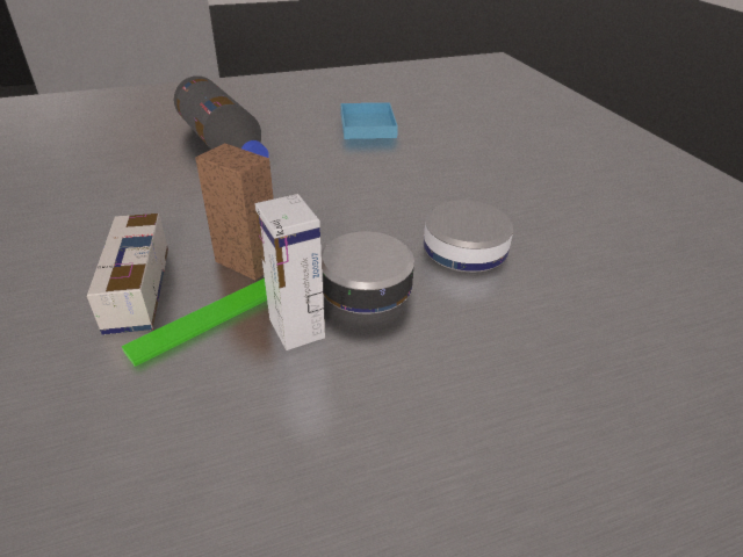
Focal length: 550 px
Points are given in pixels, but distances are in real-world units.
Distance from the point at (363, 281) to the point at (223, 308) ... 12.3 centimetres
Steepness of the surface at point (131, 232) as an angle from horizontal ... 0°
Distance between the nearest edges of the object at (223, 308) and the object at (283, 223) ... 2.4 centimetres
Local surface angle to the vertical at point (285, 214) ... 90°
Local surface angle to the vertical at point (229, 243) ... 0°
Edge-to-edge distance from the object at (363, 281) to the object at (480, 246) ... 3.2 centimetres
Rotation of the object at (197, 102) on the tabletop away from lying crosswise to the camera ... 58°
